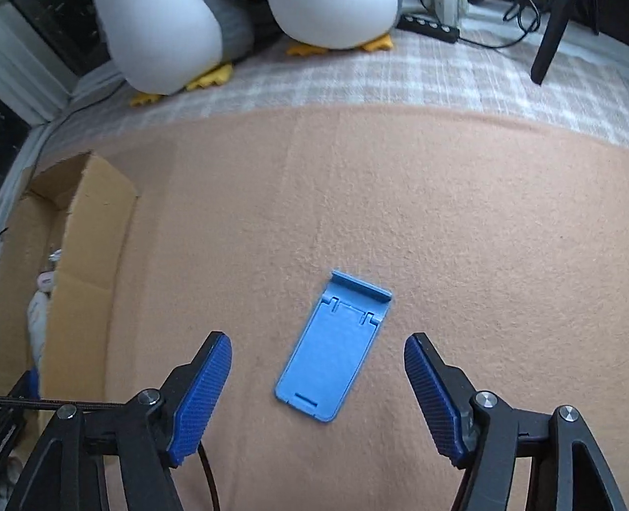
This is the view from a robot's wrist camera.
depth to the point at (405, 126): 20.0 centimetres
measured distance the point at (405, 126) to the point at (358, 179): 5.7 centimetres
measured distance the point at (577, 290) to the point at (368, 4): 26.6 centimetres
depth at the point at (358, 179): 19.4 centimetres
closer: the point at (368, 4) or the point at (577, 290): the point at (577, 290)
